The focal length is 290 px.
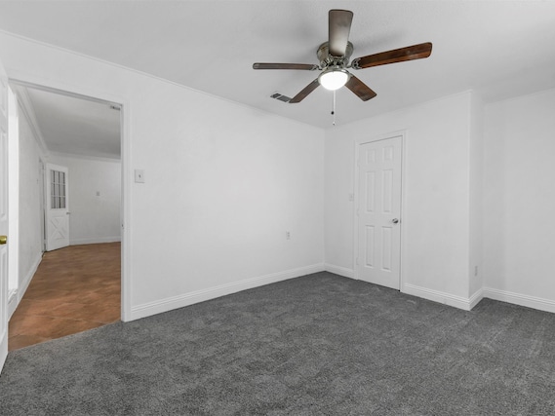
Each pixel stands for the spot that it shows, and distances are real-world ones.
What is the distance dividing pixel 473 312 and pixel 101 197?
28.8 ft

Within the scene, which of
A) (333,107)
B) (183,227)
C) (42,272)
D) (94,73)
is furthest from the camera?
(42,272)

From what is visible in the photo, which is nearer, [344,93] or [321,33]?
[321,33]

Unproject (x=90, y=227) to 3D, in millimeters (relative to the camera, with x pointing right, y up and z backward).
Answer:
(-5208, -542, -7833)

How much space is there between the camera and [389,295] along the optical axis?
140 inches

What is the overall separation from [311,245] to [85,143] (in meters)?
5.49

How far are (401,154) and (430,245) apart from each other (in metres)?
1.21

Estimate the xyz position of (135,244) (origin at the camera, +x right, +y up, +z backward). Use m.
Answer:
(-1.38, -0.35, -2.73)

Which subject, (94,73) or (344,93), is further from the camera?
(344,93)

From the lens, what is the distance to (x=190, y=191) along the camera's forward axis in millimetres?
3155

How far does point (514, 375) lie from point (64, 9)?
152 inches

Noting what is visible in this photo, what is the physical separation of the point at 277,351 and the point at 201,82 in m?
2.65

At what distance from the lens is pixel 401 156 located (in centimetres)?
377

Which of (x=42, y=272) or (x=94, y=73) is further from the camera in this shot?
(x=42, y=272)

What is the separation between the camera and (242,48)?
91.2 inches

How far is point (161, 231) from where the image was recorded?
2922 millimetres

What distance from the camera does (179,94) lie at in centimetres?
305

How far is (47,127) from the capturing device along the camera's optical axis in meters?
4.92

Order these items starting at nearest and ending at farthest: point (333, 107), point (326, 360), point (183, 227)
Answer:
point (326, 360) < point (183, 227) < point (333, 107)

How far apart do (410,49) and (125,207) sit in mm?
2614

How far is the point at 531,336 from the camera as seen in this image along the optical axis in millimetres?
2538

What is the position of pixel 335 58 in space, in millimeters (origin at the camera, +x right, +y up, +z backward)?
(416, 1086, -2100)

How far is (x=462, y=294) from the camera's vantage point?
3211mm
